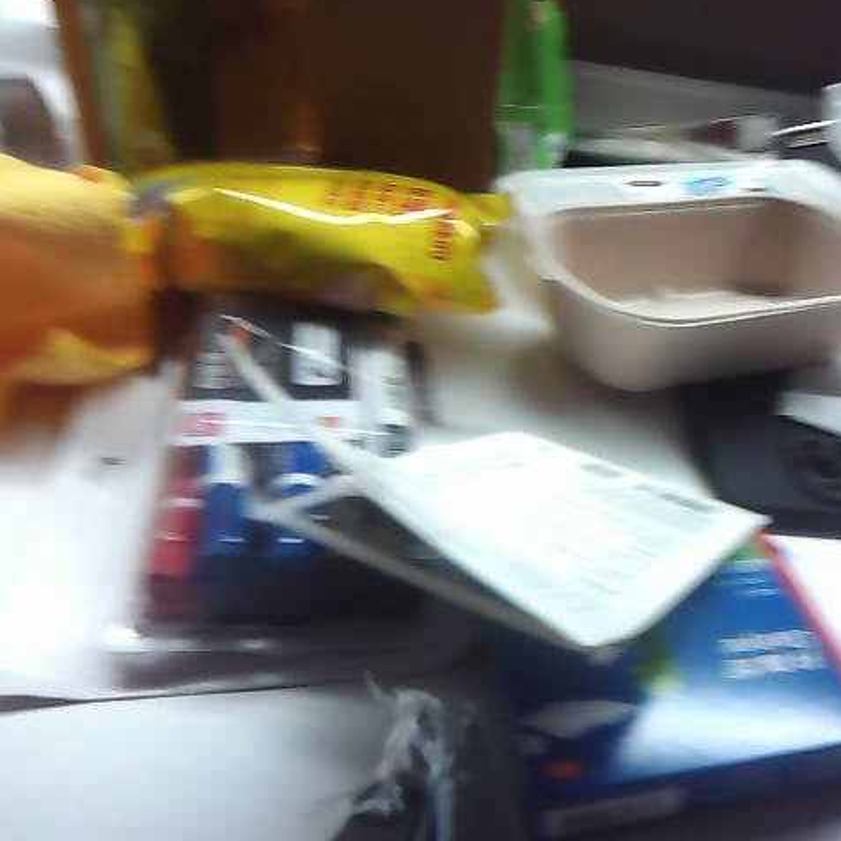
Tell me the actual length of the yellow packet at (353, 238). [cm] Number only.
13.7
